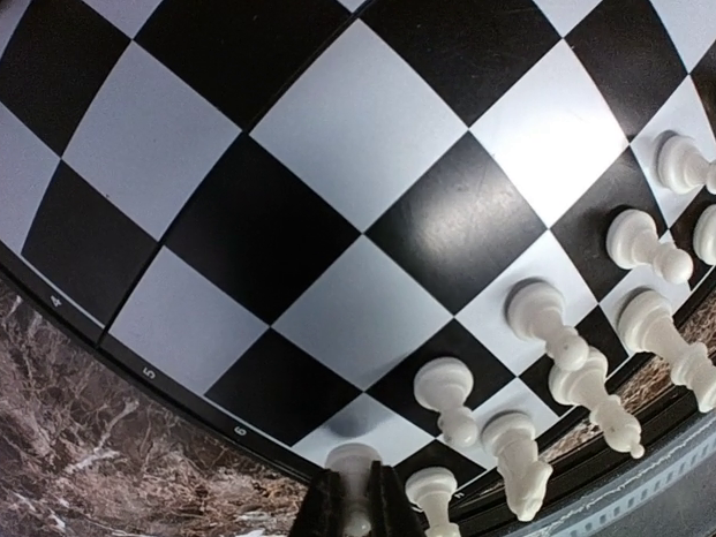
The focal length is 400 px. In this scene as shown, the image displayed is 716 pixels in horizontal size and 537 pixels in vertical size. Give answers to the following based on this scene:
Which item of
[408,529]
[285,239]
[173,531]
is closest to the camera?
[408,529]

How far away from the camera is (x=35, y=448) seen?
132mm

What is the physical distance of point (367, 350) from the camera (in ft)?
0.319

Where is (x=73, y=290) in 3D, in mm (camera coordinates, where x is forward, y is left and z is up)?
(84, 74, -6)

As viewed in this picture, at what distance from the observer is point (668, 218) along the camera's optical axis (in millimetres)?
89

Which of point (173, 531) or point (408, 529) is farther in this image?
point (173, 531)

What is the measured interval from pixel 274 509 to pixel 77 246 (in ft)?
0.454

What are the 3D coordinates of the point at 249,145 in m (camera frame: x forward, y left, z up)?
(0.074, 0.021, 0.024)

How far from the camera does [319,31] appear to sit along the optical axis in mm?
66

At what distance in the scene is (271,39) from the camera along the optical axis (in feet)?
0.216

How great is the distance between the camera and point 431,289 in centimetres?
9.1

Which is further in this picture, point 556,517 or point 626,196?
point 556,517

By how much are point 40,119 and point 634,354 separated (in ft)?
0.598

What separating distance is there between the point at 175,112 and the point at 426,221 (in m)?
0.057

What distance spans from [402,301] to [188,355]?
0.056m

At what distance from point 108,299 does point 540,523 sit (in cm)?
23.6

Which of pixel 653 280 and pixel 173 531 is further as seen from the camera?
pixel 173 531

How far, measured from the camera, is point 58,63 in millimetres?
61

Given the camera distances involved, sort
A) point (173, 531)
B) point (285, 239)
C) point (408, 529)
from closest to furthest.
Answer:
point (408, 529)
point (285, 239)
point (173, 531)

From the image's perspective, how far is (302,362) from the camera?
0.097 metres

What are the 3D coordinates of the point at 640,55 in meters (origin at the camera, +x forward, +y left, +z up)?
(0.070, -0.069, 0.052)

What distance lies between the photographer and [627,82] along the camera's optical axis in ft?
0.240

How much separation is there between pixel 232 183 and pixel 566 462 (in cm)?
18.7
